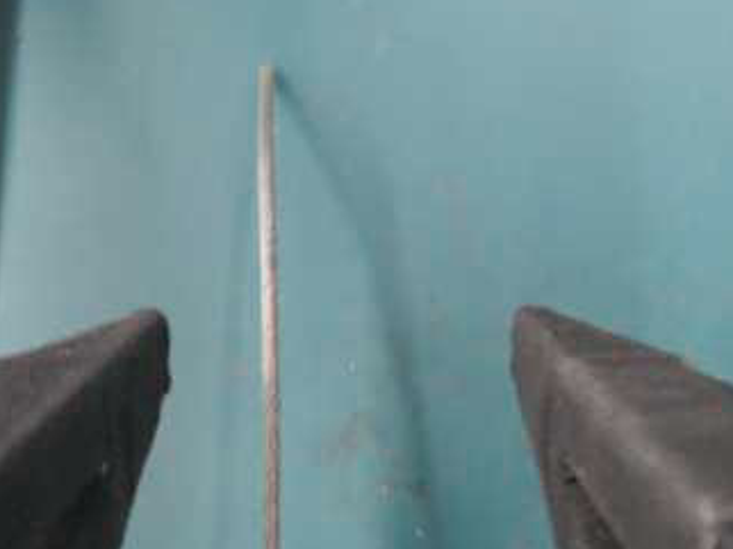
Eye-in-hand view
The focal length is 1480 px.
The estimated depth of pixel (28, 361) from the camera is 12.8 centimeters.
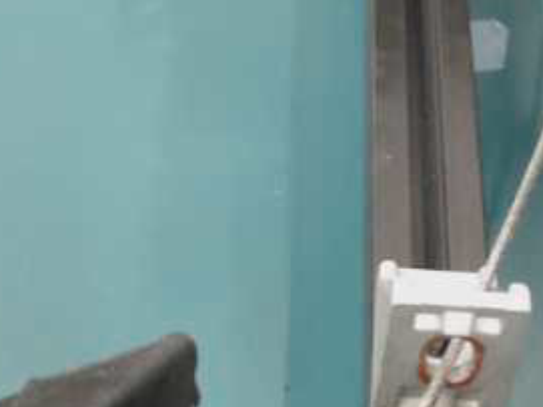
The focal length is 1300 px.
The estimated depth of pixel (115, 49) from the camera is 30.7 centimeters.
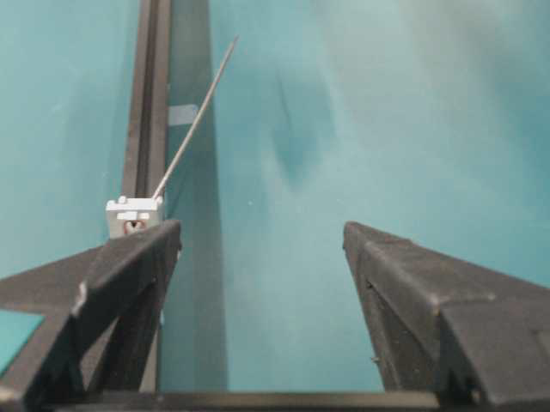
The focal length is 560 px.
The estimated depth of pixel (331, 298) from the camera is 27.6 centimeters.
